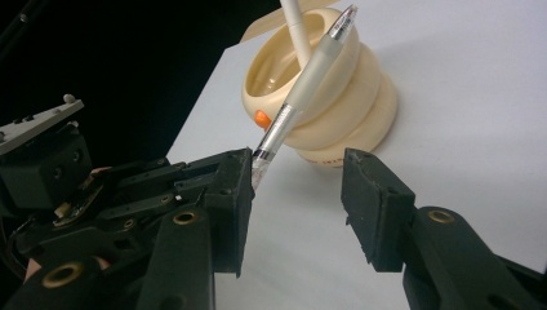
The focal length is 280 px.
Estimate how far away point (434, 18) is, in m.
0.252
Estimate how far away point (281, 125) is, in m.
0.154
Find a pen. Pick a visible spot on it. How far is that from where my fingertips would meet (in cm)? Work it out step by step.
Where the fingertips would meet: pixel (295, 176), depth ≈ 11.2 cm
Pen: pixel (330, 43), depth ≈ 13.2 cm
Forward = object depth - fingertip depth = 13.2 - 11.2 = 2.0 cm
Right of the fingertips ≈ 1.9 cm
Down from the fingertips ≈ -6.1 cm
Distance = √(forward² + right² + down²) = √(2.0² + 1.9² + (-6.1)²) = 6.7 cm
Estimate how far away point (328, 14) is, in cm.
19.3
